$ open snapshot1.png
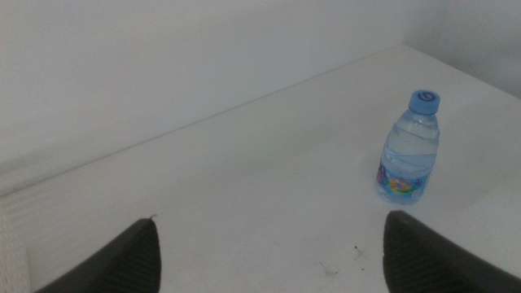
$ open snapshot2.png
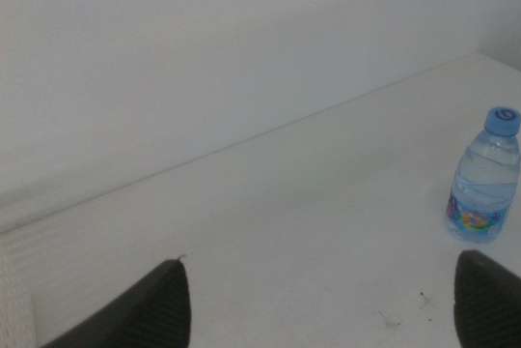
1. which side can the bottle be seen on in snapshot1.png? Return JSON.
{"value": "right"}
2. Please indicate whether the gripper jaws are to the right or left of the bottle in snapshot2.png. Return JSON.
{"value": "left"}
